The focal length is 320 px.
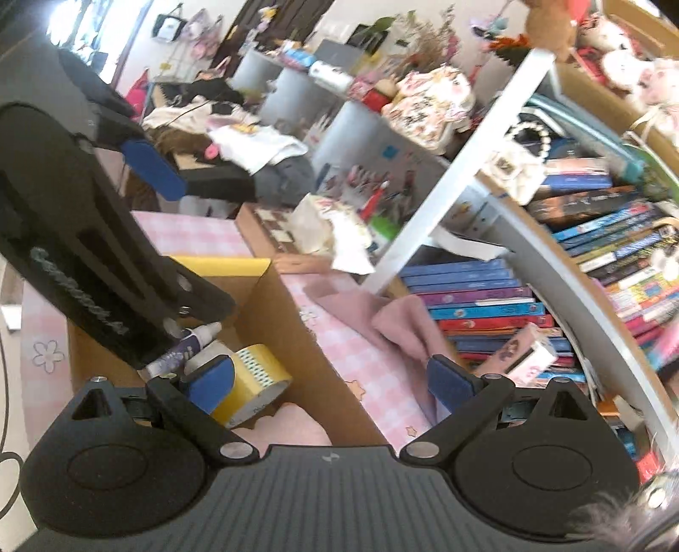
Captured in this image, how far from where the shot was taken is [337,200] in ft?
2.88

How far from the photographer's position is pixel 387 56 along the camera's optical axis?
0.91 metres

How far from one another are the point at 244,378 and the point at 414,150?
34.14 inches

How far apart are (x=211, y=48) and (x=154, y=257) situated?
8.756 feet

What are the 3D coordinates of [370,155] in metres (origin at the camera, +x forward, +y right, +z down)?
(0.947, 0.131, -0.407)

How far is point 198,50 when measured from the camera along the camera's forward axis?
70.62 inches

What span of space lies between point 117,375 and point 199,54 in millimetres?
2564

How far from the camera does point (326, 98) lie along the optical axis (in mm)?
1102

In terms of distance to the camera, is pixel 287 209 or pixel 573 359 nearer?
pixel 573 359

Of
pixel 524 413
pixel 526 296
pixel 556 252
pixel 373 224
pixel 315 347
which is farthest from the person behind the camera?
pixel 373 224

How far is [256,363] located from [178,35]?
254.7cm

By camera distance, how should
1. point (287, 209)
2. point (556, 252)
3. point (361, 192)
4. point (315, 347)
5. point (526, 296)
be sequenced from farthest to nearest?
point (361, 192) > point (287, 209) > point (526, 296) > point (556, 252) > point (315, 347)

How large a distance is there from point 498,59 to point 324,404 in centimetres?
89.2

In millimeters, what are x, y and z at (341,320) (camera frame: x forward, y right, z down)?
(533, 21, 63)

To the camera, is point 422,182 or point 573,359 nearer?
point 573,359

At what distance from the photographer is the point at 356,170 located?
85.4cm

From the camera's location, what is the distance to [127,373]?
268mm

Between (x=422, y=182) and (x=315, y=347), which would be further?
(x=422, y=182)

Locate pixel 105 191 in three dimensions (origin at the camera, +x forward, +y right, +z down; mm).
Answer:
(78, -70, -29)

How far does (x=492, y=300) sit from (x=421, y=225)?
0.20 metres

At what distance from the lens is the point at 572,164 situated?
16.11 inches

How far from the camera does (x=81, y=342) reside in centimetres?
24.9

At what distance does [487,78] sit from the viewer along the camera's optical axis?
617 millimetres
